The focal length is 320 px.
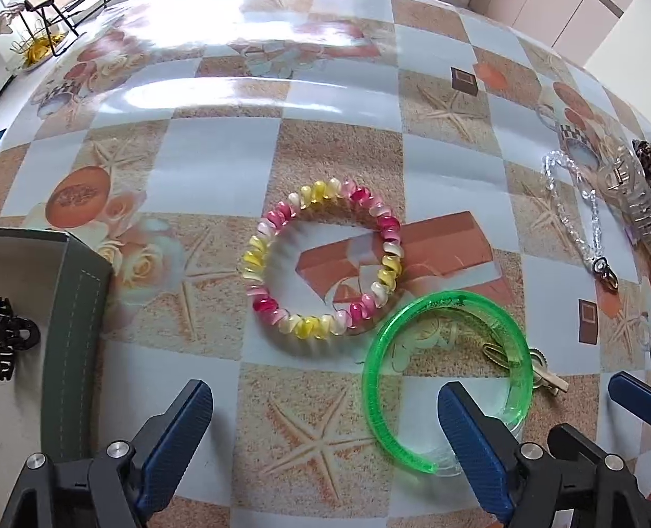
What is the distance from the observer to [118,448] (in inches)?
2.37

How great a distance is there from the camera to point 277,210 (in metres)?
0.136

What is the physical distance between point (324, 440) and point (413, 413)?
0.039 meters

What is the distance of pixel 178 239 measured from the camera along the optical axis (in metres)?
0.137

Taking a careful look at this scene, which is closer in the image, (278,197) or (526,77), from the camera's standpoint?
(278,197)

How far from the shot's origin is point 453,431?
0.092 meters

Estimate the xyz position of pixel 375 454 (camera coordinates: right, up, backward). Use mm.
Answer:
(21, -77, -112)

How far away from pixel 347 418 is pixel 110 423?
107 millimetres

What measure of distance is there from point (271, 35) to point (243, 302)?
19.3cm

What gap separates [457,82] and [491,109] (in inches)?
1.20

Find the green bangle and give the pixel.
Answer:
(450, 379)

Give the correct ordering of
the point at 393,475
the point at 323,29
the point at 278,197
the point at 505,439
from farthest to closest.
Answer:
the point at 323,29 > the point at 278,197 > the point at 393,475 > the point at 505,439

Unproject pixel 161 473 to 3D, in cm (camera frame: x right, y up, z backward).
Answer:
(-4.2, -5.2, -6.1)

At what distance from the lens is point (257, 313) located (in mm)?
129

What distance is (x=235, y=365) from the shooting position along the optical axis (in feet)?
0.397

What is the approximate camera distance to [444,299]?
12.6 cm

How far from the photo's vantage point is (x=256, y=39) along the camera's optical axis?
187 millimetres

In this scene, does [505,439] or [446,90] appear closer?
[505,439]
